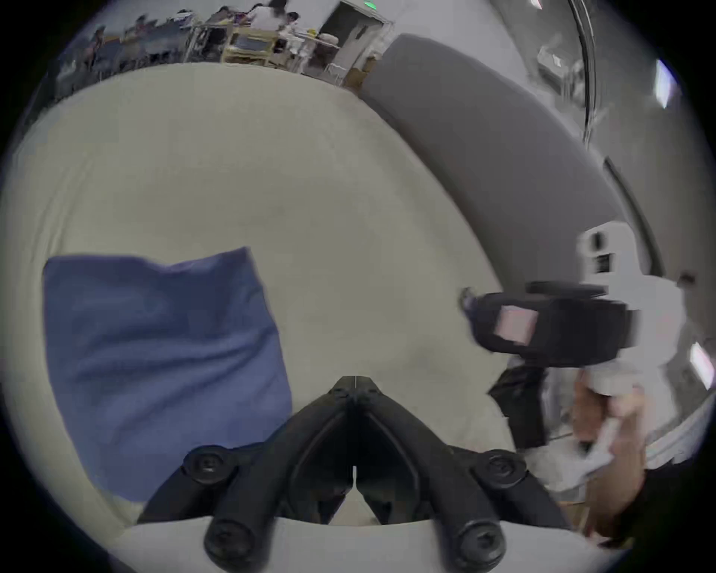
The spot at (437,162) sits 65.1 centimeters from the camera.
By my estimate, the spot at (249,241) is 21.0 centimeters from the camera.
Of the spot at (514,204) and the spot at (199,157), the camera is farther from the spot at (514,204).
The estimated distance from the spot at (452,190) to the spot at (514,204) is 22.1 centimeters.
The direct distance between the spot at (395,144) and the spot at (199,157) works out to 58.8 centimeters.
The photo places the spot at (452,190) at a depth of 63.6 centimeters.
